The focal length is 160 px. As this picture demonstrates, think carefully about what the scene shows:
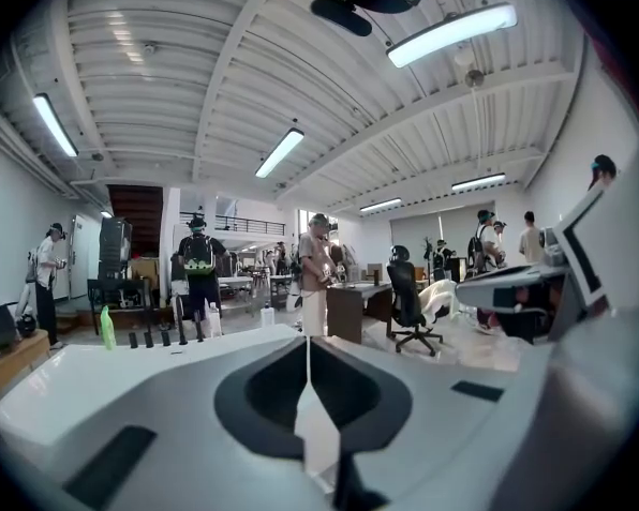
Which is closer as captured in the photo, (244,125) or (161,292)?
(244,125)

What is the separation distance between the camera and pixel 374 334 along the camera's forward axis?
209.4 cm

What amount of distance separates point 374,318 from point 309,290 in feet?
3.506

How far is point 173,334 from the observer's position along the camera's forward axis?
1754mm

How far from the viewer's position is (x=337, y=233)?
19.245 ft

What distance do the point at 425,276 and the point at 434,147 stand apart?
12.346ft

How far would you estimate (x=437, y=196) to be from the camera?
4.035 metres

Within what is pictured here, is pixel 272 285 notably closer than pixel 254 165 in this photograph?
No

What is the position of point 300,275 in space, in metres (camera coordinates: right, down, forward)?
(-0.216, 0.236, 1.840)

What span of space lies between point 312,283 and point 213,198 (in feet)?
9.397

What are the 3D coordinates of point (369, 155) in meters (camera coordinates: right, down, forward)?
(0.899, -1.768, 2.571)

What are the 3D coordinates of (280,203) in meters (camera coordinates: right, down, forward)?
(-0.971, -1.326, 3.875)

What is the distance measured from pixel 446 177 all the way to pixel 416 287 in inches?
127.35

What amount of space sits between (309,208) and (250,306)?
298.5cm

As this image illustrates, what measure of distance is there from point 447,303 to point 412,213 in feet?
13.226

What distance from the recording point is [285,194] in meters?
3.534

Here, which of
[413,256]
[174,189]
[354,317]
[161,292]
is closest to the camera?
[354,317]

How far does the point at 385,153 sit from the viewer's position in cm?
249.0

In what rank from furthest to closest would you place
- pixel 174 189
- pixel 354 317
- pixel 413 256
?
1. pixel 413 256
2. pixel 174 189
3. pixel 354 317

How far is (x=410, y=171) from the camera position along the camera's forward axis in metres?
3.018

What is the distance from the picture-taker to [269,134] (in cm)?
193.5

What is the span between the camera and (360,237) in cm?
537.6

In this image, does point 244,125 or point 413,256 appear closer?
point 244,125
